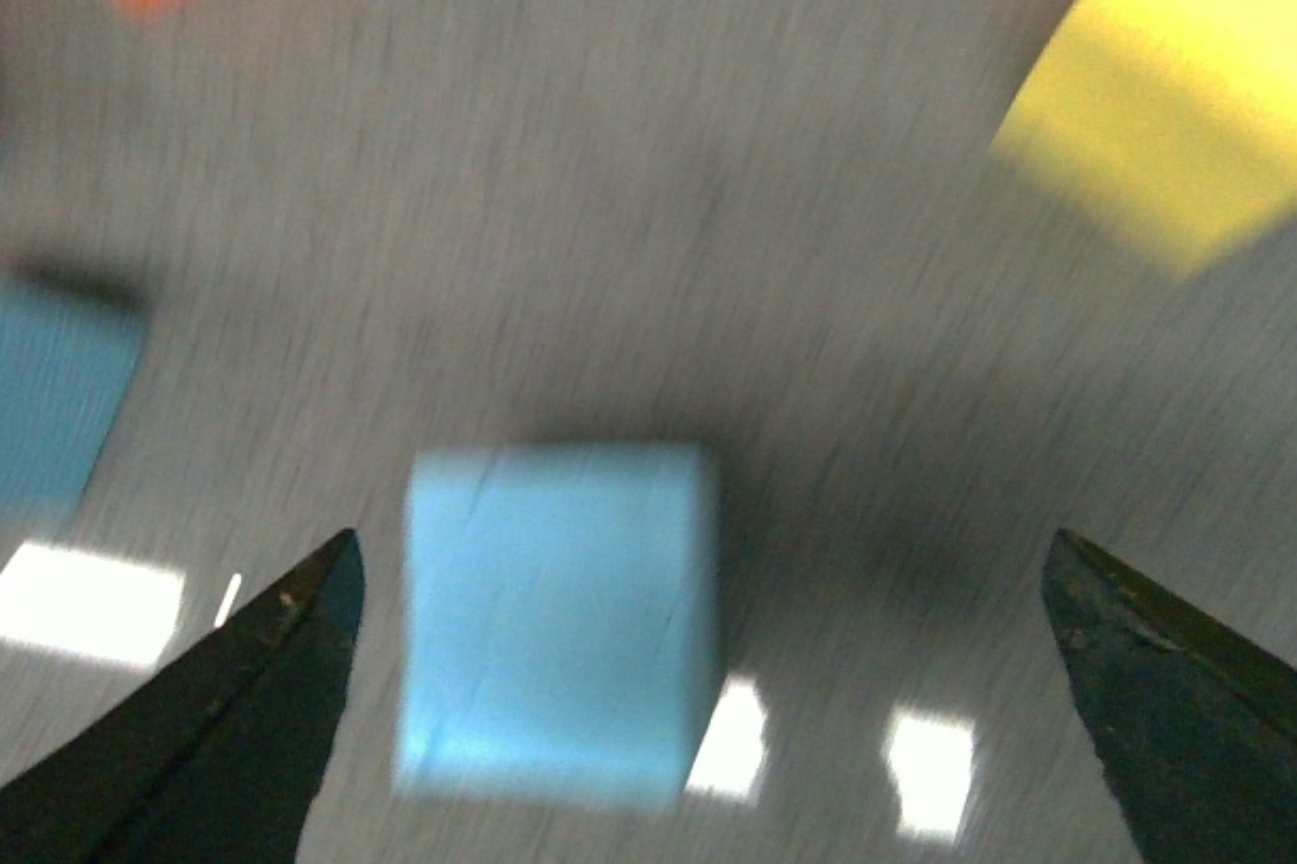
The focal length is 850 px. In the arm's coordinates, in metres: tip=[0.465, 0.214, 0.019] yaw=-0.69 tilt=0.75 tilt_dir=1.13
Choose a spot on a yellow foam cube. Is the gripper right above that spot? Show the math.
Yellow foam cube: at (1155, 112)
Where the gripper would land: (747, 544)
Gap right in the image ≈ 0.088 m
Gap up in the image ≈ 0.091 m
Image right, in the arm's axes = (cos(yaw), sin(yaw)) = (cos(-0.69), sin(-0.69)) = (0.771, -0.637)
Image up, in the arm's axes = (-sin(yaw), cos(yaw)) = (0.637, 0.771)
Move = gap right × image right + gap up × image up = 0.088 × (0.771, -0.637) + 0.091 × (0.637, 0.771) = (0.126, 0.014) m
Goal = tip + move = (0.465, 0.214) + (0.126, 0.014) = (0.591, 0.228) m
Length of the move = √(0.126² + 0.014²) = 0.127 m
Lined up (within 0.02 m)? 0.127 ≥ 0.02, so no
